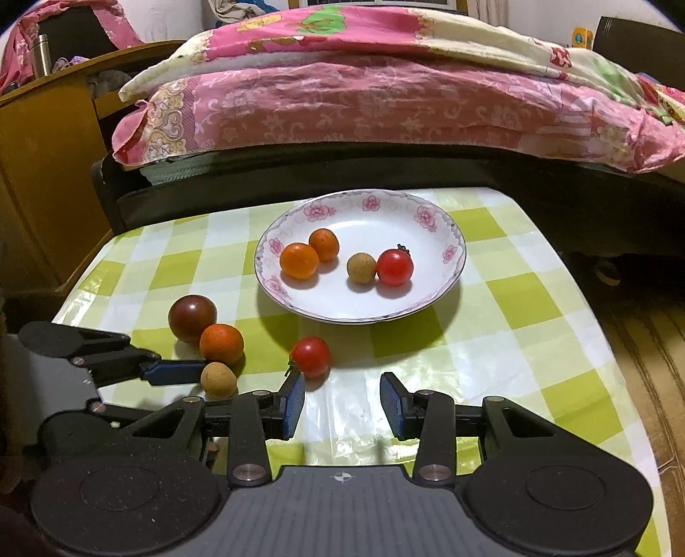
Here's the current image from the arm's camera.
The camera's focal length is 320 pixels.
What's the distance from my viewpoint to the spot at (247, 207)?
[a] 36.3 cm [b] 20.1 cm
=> [a] 36.3 cm
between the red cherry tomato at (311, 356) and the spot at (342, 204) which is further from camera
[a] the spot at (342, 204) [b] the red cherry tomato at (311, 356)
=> [a] the spot at (342, 204)
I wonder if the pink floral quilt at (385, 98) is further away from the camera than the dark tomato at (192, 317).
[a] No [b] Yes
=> [b] Yes
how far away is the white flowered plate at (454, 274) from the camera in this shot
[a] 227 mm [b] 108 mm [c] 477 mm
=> [a] 227 mm
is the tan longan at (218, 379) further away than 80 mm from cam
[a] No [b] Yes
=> [b] Yes
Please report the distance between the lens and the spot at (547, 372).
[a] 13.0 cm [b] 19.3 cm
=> [b] 19.3 cm
